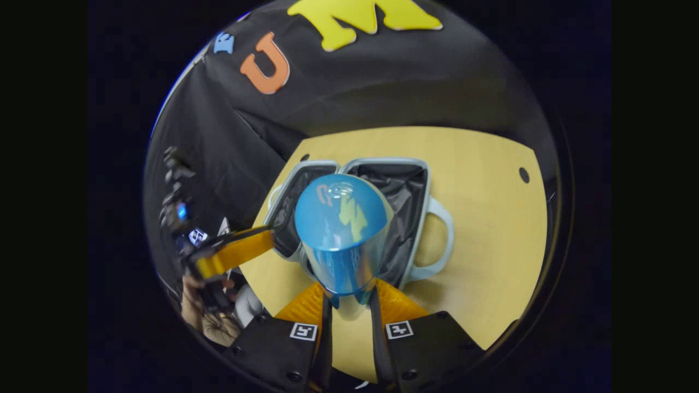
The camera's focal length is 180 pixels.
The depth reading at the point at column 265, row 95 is 46 centimeters.
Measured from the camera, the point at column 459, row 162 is 38 centimeters away.
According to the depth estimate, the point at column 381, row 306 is 10 centimeters from the camera.
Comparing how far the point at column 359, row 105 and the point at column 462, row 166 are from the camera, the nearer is the point at column 462, row 166.
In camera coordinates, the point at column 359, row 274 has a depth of 7 centimeters.
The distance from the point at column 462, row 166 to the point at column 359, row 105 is 43 centimeters.
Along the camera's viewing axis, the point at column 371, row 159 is 43 centimeters out.
